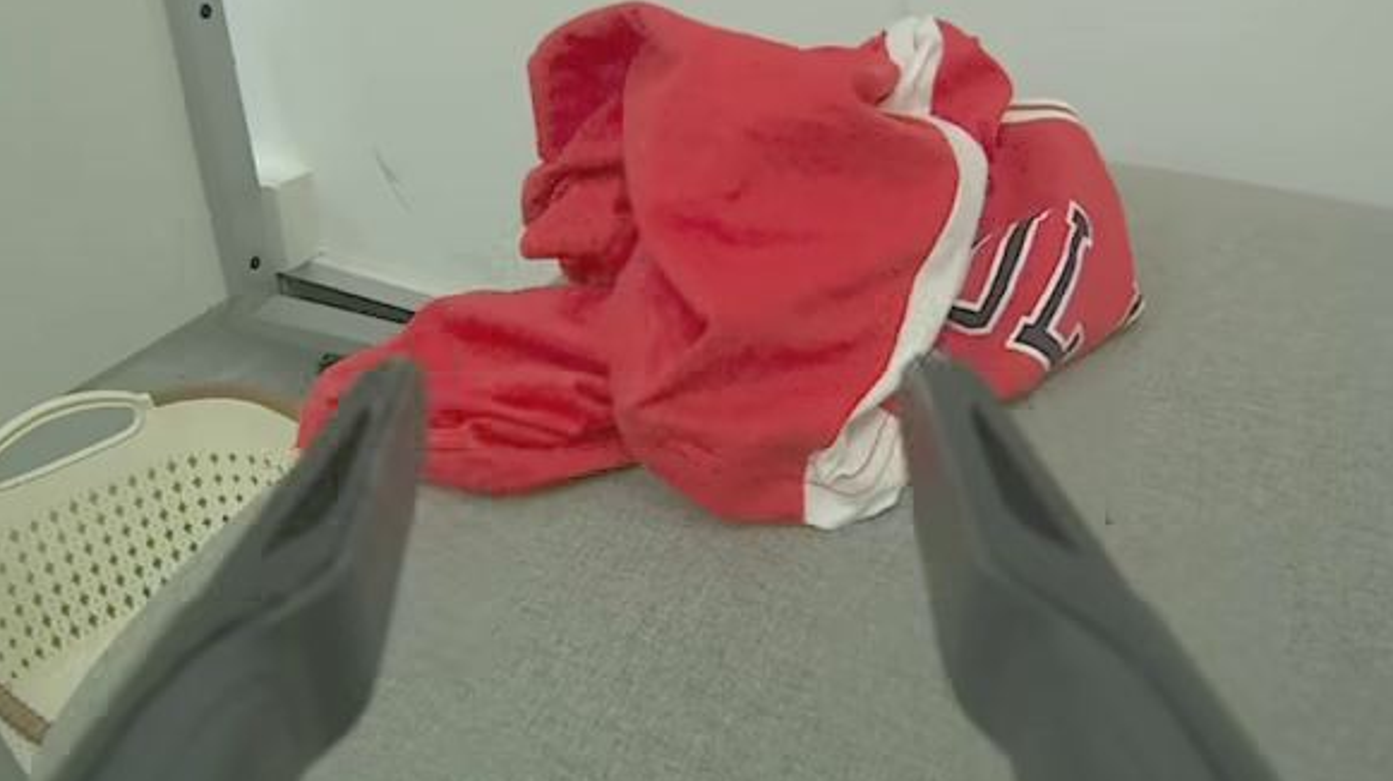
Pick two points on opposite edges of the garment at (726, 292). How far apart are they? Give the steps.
Real size ≈ 14.4 cm
Edge pixels: (712, 516), (743, 33)
Size in pixels = √((743 - 712)² + (516 - 33)²) = 484 px
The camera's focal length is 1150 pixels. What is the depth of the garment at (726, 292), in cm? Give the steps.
Distance from the camera = focal length · real size / size in pixels = 1150 · 14.4 / 484 = 34.2 cm
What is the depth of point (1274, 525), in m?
0.30
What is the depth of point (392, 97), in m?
0.97
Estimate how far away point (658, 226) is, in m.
0.33
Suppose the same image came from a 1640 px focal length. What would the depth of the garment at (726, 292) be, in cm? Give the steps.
Distance from the camera = focal length · real size / size in pixels = 1640 · 14.4 / 484 = 48.8 cm
